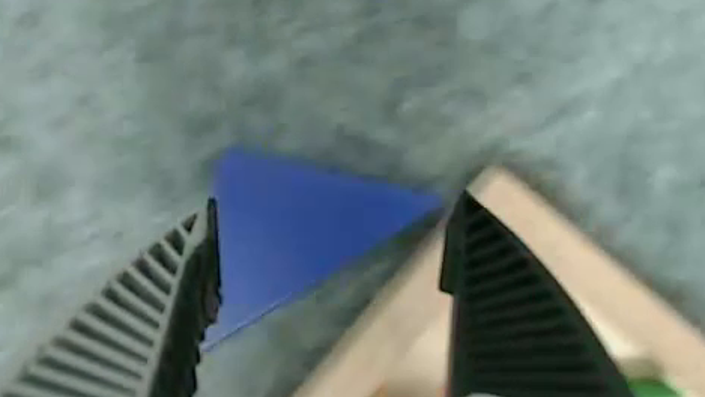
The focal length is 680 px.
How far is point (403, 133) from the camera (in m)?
0.144
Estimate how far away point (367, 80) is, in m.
0.144
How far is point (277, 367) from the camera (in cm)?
14.5
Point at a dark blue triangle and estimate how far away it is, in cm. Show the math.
Position in the image: (292, 209)
Edges: (245, 152), (325, 279)
Size in pixels = sqrt((325 - 245)^2 + (279 - 152)^2) = 150 px
Physical size: about 3.2 cm
Depth = focal length * physical size / size in pixels = 680 * 3.2 / 150 = 14.5 cm
